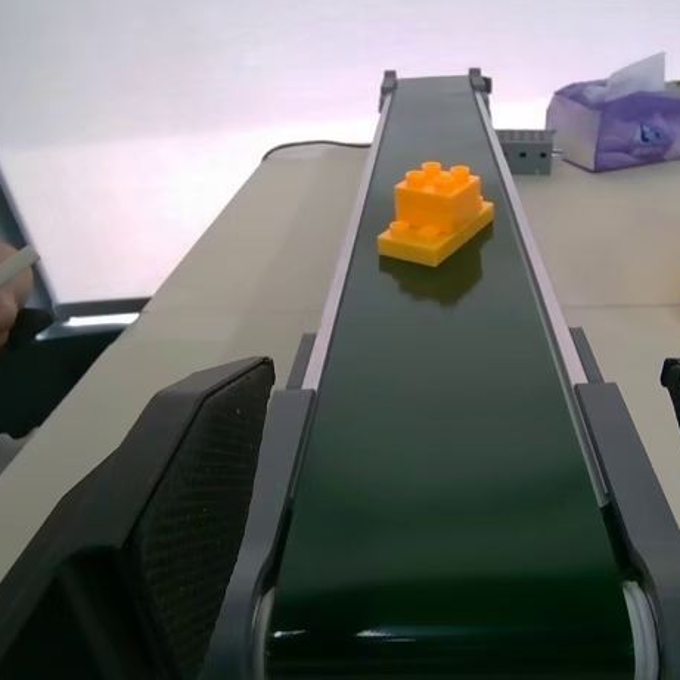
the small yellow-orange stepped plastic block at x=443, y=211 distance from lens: 25.8cm
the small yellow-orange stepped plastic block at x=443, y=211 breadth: 4.6cm
